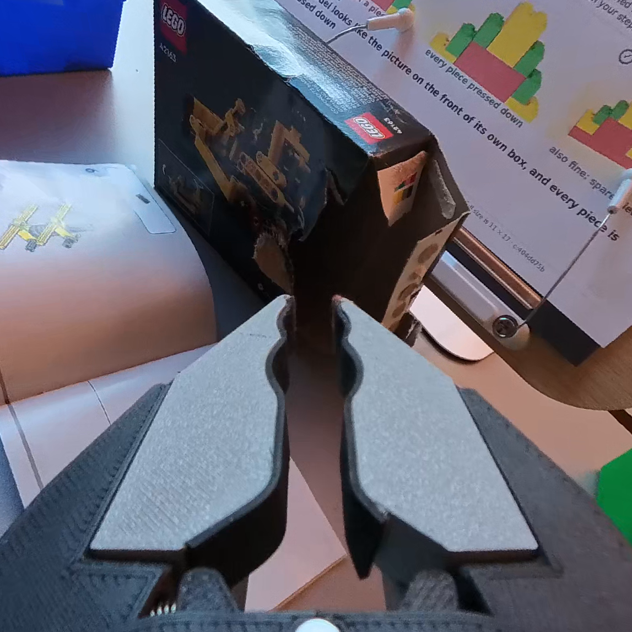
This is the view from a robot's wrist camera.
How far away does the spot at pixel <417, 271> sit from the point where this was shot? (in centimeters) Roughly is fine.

~19 cm

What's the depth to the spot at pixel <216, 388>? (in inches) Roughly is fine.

~4 in

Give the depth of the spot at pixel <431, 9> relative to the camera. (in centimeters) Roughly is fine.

~25 cm

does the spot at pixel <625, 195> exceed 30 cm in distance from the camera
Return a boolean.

False

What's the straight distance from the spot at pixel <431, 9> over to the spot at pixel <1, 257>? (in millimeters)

~247 mm

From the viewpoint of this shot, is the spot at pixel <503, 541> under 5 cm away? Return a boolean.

False

